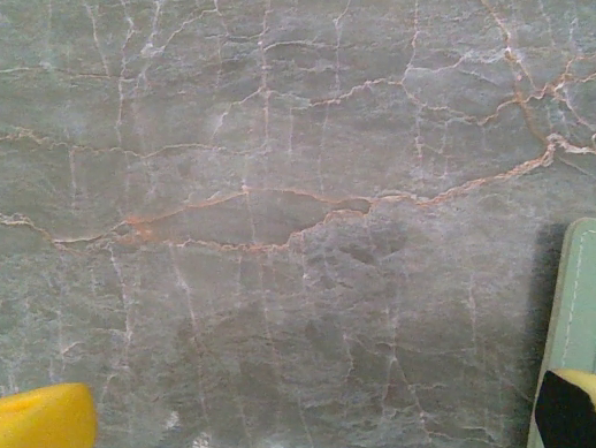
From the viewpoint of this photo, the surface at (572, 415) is 80 millimetres away.
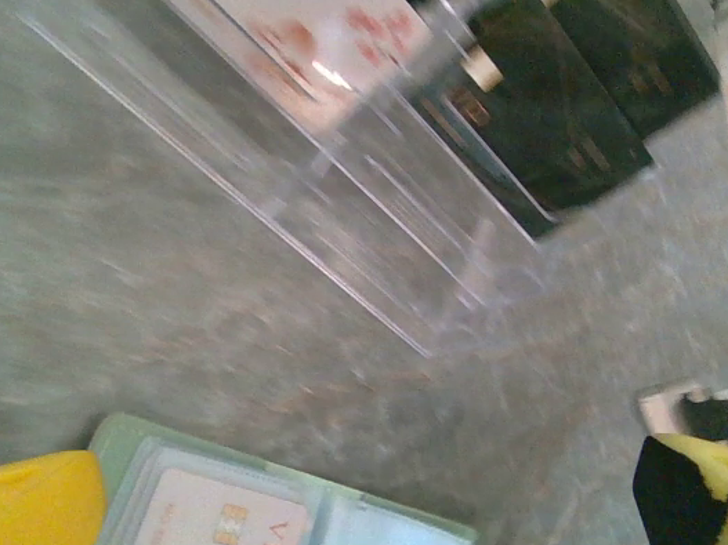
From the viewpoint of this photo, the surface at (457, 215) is 274 millimetres away.
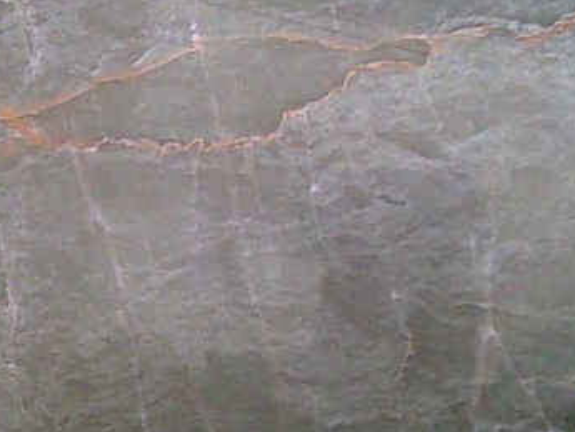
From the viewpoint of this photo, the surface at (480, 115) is 101 millimetres away.
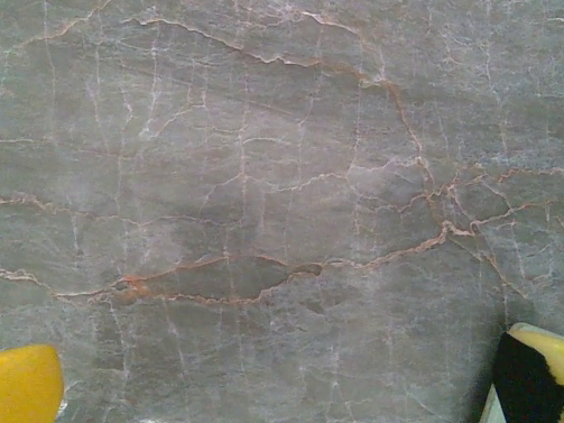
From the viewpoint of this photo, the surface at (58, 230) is 158 millimetres away.
